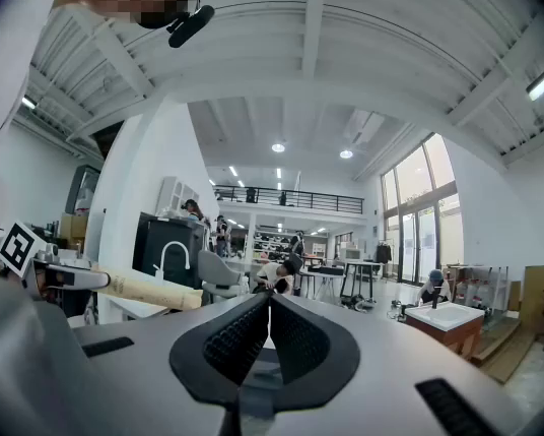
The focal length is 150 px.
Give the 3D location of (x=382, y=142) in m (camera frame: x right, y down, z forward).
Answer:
(4.058, -2.764, 4.630)

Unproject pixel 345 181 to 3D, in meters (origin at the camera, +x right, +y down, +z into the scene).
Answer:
(3.570, -1.771, 6.945)

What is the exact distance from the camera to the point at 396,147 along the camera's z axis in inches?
171.33

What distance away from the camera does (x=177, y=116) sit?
2356 mm

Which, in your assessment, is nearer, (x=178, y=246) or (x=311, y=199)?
(x=178, y=246)

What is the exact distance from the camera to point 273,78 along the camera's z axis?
3.751 feet

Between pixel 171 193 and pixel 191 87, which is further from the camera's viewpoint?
pixel 171 193

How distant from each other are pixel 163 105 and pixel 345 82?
183.5 centimetres

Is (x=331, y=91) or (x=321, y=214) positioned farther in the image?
(x=321, y=214)

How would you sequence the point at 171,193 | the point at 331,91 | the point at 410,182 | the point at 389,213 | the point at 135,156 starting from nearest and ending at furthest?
the point at 135,156 → the point at 331,91 → the point at 171,193 → the point at 410,182 → the point at 389,213

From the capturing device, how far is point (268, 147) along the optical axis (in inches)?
259.99

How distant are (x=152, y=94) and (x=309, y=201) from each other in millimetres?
6423

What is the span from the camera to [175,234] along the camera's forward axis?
1.328 m

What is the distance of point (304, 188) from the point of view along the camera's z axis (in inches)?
277.55

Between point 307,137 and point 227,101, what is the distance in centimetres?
337.1

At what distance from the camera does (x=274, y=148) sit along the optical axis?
590.9 cm

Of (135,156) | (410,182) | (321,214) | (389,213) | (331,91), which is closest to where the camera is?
(135,156)

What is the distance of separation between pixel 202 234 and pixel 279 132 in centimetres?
577.1

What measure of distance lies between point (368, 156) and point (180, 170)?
6717 millimetres

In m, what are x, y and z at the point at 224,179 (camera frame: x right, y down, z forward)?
(-2.351, -1.926, 7.344)

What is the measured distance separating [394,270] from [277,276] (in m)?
4.900

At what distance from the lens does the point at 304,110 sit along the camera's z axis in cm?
465.0

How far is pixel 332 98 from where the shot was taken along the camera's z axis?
1.232 m
